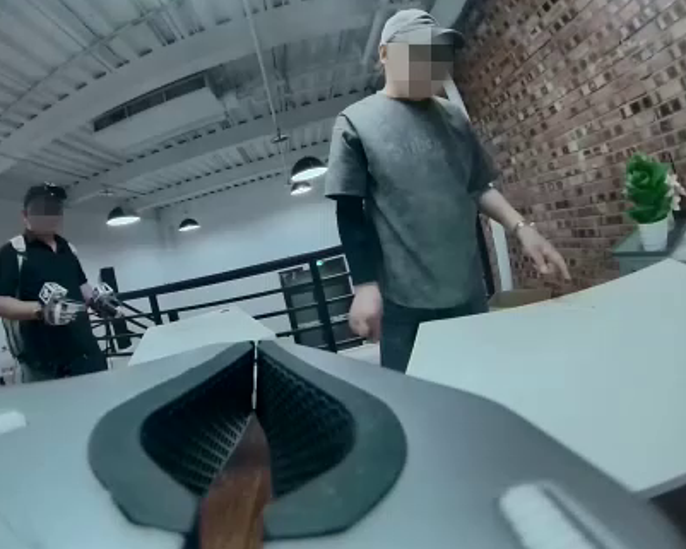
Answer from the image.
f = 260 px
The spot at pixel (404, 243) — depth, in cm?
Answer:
79.2 centimetres
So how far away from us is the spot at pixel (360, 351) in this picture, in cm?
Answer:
203.9 centimetres
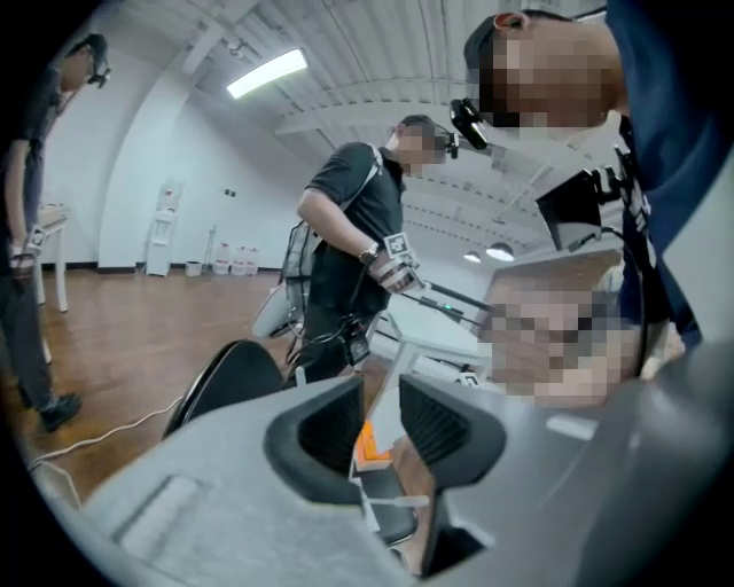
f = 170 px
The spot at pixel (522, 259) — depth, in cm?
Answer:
356.6 centimetres
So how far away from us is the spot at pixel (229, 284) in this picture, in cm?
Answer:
218.1 centimetres
